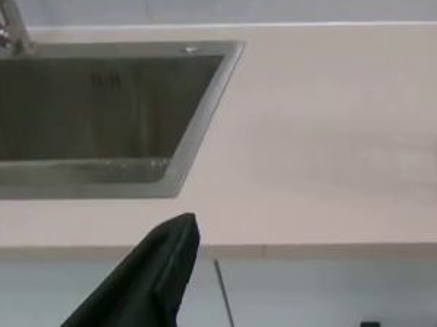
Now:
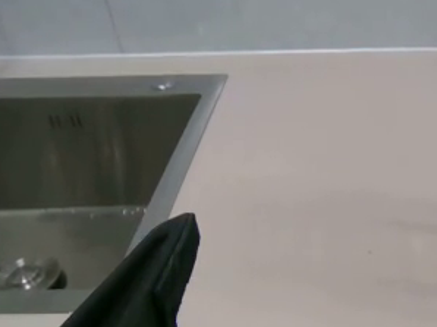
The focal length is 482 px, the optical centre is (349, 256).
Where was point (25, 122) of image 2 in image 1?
[71, 79]
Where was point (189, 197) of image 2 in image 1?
[217, 125]
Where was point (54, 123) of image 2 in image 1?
[96, 81]
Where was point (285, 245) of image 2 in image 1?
[296, 156]
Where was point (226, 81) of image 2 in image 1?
[245, 46]
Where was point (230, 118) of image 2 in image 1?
[249, 72]
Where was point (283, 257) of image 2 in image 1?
[295, 163]
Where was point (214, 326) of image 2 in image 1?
[242, 205]
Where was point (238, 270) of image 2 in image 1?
[259, 171]
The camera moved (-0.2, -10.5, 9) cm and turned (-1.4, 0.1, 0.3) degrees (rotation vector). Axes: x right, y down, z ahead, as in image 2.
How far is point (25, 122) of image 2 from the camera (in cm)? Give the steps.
Match in image 1: (71, 79)
Lens distortion: small
With the camera's turn undone = (71, 79) rotated by (1.4, -0.1, -0.3) degrees = (66, 67)
Parallax in y = 67 - 122 = -55 px
Pixels from centre = 67 - 256 = -189 px
Depth = (focal length * move down - pixels from centre * move ahead) / parallax = (482 * (-10.5) - (-189) * 9) / (-55) = (-5061 - (-1701)) / (-55) = -3360 / (-55) = 61.1 cm
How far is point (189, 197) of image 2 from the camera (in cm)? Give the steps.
Match in image 1: (217, 125)
Lens distortion: small
With the camera's turn undone = (217, 125) rotated by (1.4, -0.1, -0.3) degrees = (214, 113)
Parallax in y = 113 - 197 = -84 px
Pixels from centre = 113 - 256 = -143 px
Depth = (focal length * move down - pixels from centre * move ahead) / parallax = (482 * (-10.5) - (-143) * 9) / (-84) = (-5061 - (-1287)) / (-84) = -3774 / (-84) = 44.9 cm
